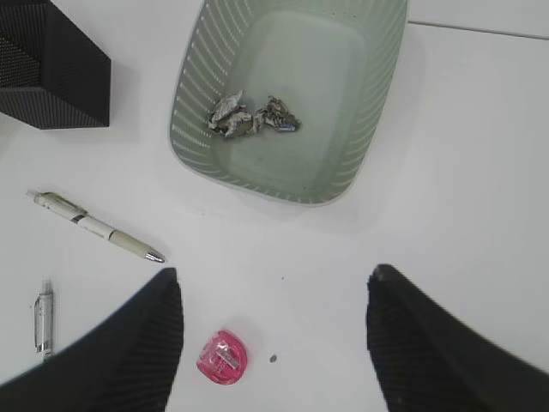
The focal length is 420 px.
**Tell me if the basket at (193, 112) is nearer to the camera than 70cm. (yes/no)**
Yes

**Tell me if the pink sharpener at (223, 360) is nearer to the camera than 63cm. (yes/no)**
Yes

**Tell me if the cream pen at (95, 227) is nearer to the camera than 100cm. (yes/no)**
Yes

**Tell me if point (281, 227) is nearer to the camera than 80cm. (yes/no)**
Yes

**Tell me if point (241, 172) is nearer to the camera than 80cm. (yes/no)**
Yes

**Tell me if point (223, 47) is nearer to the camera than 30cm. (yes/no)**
No

